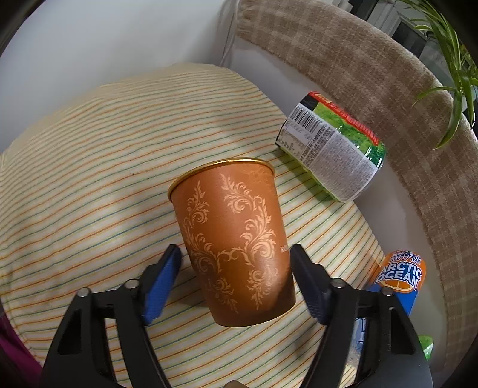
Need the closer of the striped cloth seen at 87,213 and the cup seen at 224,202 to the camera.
Should be the cup.
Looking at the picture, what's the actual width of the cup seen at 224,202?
2.1 inches wide.
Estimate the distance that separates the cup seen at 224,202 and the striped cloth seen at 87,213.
Estimated: 5.1 inches.
